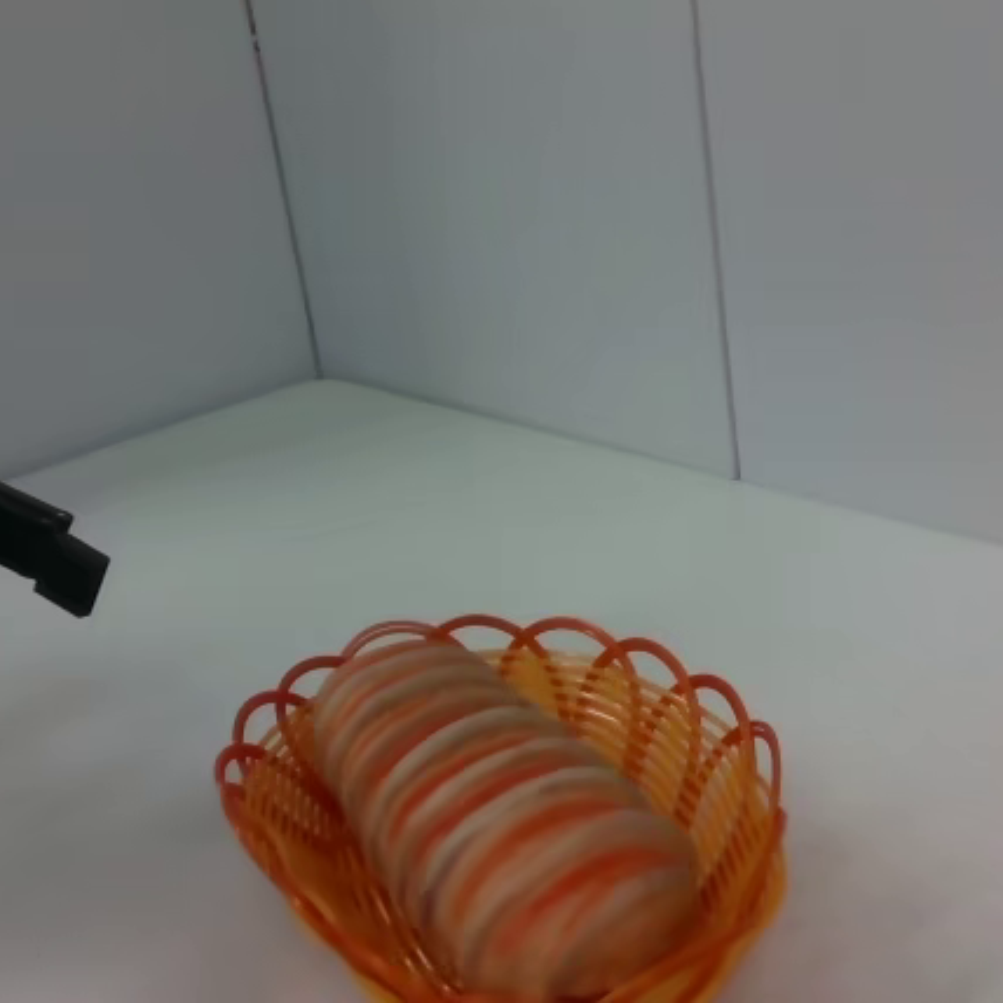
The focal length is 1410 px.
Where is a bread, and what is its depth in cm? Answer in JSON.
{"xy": [533, 868], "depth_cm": 30.4}
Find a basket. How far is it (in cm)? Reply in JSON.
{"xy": [694, 758], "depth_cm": 36.9}
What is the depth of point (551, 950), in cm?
29.5
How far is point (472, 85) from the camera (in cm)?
71.2
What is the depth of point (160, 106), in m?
0.861
